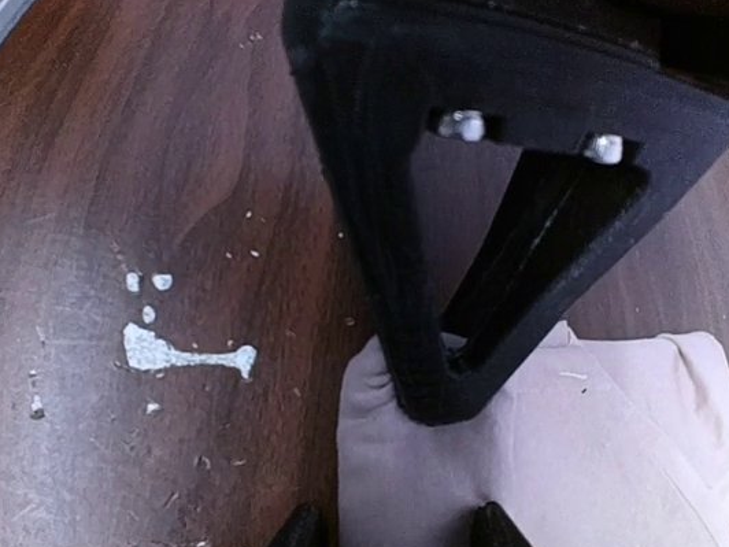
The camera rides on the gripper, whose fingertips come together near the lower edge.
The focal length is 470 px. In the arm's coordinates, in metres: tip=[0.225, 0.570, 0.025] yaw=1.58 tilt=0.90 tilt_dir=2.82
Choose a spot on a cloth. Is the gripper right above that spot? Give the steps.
Cloth: pixel (610, 447)
Where the gripper would land: (396, 526)
Gap right in the image ≈ 0.073 m
Gap up in the image ≈ 0.015 m
Image right, in the arm's axes = (cos(yaw), sin(yaw)) = (cos(1.58), sin(1.58)) = (-0.009, 1.000)
Image up, in the arm's axes = (-sin(yaw), cos(yaw)) = (-1.000, -0.009)
Move = gap right × image right + gap up × image up = 0.073 × (-0.009, 1.000) + 0.015 × (-1.000, -0.009) = (-0.016, 0.073) m
Target = tip + move = (0.225, 0.570) + (-0.016, 0.073) = (0.209, 0.643) m
Distance to move = √((-0.016)² + 0.073²) = 0.075 m
Lined up (within 0.02 m)? 0.075 ≥ 0.02, so no
